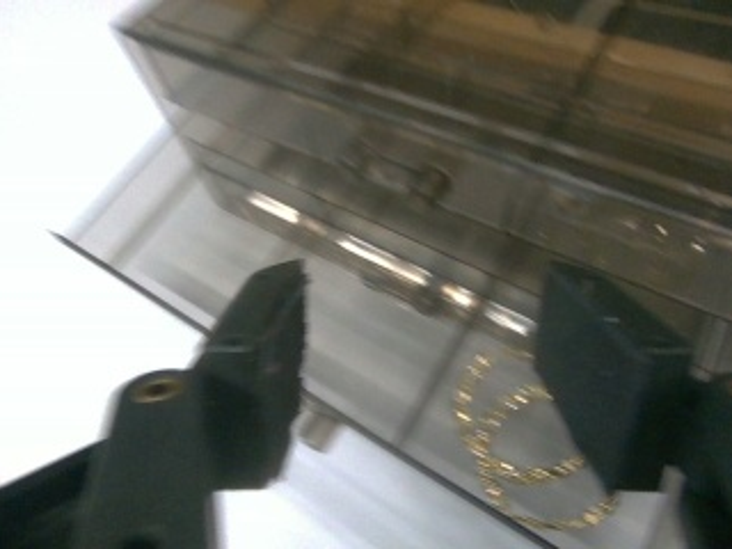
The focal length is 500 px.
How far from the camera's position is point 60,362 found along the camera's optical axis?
234 millimetres

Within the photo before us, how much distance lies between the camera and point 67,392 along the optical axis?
0.739 ft

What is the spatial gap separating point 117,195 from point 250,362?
0.255 m

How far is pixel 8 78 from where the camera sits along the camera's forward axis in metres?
0.360

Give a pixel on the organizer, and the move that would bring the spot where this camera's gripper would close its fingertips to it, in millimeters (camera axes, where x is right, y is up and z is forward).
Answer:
[527,138], offset (33, 43, 20)

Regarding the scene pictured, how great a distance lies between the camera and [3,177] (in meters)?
0.306

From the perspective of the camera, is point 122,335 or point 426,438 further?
point 122,335

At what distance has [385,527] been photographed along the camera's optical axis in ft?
0.592

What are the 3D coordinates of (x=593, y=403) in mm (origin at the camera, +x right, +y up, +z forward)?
(37, -21, 81)

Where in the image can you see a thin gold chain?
[518, 447]

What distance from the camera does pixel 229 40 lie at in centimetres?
20.2

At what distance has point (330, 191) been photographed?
7.56 inches

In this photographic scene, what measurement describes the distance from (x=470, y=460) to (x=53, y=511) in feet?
0.504

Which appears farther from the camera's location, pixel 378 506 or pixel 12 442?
pixel 12 442

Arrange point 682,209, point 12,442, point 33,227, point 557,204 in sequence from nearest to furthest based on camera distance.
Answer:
1. point 682,209
2. point 557,204
3. point 12,442
4. point 33,227

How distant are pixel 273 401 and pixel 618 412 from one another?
5.2 centimetres

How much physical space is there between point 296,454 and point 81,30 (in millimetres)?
368

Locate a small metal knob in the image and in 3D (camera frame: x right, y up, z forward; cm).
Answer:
(426,179), at (1.8, 2.8, 14.7)

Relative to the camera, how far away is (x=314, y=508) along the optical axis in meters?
0.187

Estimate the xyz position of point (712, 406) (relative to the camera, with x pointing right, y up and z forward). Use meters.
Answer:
(0.046, -0.018, 0.065)
